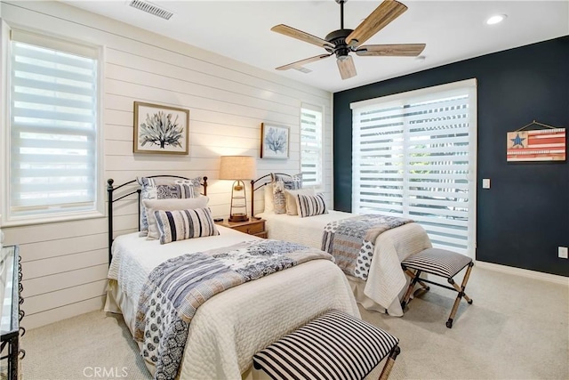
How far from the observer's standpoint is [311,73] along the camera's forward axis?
425 cm

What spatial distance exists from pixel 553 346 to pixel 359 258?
4.88 feet

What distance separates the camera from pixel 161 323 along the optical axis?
150cm

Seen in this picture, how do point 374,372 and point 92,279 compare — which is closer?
point 374,372

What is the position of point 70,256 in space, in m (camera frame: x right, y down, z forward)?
(-1.90, 0.59, 2.53)

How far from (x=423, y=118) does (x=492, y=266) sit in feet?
7.25

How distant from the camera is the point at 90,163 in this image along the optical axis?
2670 mm

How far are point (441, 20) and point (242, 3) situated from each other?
1913 mm

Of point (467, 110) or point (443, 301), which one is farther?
point (467, 110)

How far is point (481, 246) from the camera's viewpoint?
379 centimetres

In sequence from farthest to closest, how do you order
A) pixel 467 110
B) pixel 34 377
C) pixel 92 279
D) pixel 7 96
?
pixel 467 110
pixel 92 279
pixel 7 96
pixel 34 377

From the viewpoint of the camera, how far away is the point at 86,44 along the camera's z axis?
259 centimetres

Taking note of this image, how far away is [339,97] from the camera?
5.28m

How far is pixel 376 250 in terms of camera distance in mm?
2629

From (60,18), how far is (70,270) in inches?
86.2

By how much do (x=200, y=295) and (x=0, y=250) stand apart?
49.9 inches

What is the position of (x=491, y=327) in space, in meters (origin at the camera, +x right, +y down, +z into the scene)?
(1.69, 1.13, 2.33)

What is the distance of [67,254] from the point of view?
8.23ft

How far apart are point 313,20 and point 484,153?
109 inches

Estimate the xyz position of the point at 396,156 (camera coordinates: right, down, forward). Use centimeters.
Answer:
(178, -54, 455)

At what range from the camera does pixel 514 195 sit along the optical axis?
11.5ft

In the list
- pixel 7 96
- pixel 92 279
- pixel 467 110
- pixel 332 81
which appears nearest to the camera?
pixel 7 96

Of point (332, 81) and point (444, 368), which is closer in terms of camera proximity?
point (444, 368)
